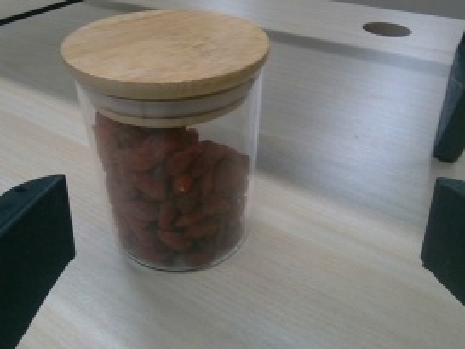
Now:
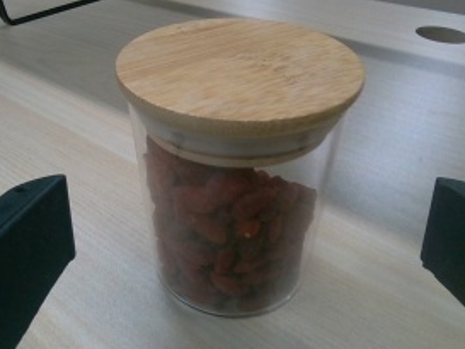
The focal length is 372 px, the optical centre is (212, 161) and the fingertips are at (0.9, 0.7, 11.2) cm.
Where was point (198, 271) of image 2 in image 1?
[145, 228]
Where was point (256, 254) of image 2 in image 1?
[193, 208]
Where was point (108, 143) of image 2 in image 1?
[72, 134]
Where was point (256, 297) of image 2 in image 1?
[199, 251]
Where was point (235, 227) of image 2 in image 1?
[172, 183]
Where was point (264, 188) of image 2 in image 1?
[192, 145]
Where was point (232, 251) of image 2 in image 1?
[172, 206]
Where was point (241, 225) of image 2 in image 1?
[175, 180]
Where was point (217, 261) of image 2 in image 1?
[160, 217]
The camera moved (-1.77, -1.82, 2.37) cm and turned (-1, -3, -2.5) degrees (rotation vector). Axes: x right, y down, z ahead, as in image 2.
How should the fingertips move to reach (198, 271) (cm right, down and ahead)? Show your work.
In image 1: (145, 228)
Lens distortion: small
Corrected for the turn = (145, 228) rotated by (1, 3, 2.5) degrees = (162, 218)
Shift in y = 218 - 271 = -53 px
Pixels from centre = 218 - 161 = 57 px
Depth = (focal length · move down - pixels from centre · move ahead) / shift = (372 · (-1.82) - 57 · 2.37) / (-53) = (-677.04 - 135.09) / (-53) = -812.13 / (-53) = 15.3 cm
Right of the camera = (x - centre x) · depth / focal length = (198 - 212) · 15.3 / 372 = -0.6 cm
Down from the camera = (y - centre y) · depth / focal length = (271 - 161) · 15.3 / 372 = 4.5 cm
From the fingertips = (right, down, depth) - fingertips = (-0.6, 4.5, 15.3) - (0.9, 0.7, 11.2) = (-1.5, 3.8, 4.1) cm
Between the fingers? no
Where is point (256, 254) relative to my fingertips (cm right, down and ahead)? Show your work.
In image 1: (193, 208)
Lens distortion: small
Corrected for the turn = (193, 208) rotated by (1, 3, 2.5) degrees = (211, 201)
Shift in y = 201 - 254 = -53 px
Pixels from centre = 201 - 161 = 40 px
Depth = (focal length · move down - pixels from centre · move ahead) / shift = (372 · (-1.82) - 40 · 2.37) / (-53) = (-677.04 - 94.8) / (-53) = -771.84 / (-53) = 14.6 cm
Right of the camera = (x - centre x) · depth / focal length = (256 - 212) · 14.6 / 372 = 1.7 cm
Down from the camera = (y - centre y) · depth / focal length = (254 - 161) · 14.6 / 372 = 3.6 cm
From the fingertips = (right, down, depth) - fingertips = (1.7, 3.6, 14.6) - (0.9, 0.7, 11.2) = (0.8, 2.9, 3.4) cm
Between the fingers? no
